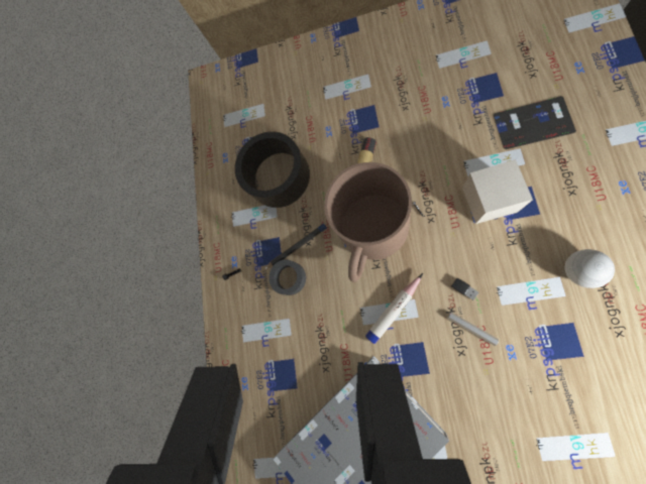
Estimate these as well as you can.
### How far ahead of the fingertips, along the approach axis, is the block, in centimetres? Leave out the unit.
26.4

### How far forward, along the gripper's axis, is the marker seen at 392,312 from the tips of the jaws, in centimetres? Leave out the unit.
22.7

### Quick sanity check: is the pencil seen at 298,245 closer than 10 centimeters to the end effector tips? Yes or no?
No

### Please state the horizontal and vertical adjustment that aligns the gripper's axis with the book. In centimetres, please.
right 3.1 / down 27.4

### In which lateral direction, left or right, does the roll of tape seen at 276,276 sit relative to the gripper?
left

